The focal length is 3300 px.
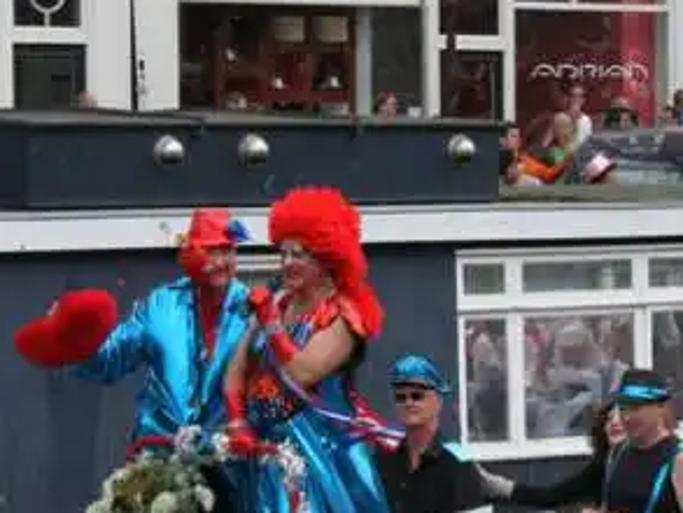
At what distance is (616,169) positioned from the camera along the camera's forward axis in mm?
24507

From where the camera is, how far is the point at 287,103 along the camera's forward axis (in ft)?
114

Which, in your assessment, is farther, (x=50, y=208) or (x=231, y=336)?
(x=50, y=208)

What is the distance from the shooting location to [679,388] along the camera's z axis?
18.3 metres

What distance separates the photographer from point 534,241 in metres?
17.5

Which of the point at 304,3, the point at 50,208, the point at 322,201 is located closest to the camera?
the point at 322,201

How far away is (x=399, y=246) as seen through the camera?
1703 cm

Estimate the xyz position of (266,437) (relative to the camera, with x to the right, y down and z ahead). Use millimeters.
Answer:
(-275, 666, 12158)

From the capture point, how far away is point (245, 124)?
16.3m

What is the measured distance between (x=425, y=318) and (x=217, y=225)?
5.14 metres

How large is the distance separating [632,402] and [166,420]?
180 centimetres

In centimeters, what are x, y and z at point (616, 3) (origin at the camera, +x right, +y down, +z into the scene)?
(311, -286, 3734)

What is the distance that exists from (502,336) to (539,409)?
1.47ft

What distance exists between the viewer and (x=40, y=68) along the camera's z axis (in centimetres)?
3230

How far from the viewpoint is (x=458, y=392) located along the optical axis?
17420mm

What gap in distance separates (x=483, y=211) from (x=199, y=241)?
5.20m

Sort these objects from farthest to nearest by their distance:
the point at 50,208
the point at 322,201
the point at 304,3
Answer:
the point at 304,3
the point at 50,208
the point at 322,201

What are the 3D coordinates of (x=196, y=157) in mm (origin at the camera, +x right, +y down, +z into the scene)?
(-714, -489, 16337)

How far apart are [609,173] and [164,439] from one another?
11.9 metres

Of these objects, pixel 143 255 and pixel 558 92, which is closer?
pixel 143 255

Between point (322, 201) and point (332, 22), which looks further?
point (332, 22)

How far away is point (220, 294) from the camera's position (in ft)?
40.5

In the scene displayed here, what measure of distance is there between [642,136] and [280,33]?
9.25 meters
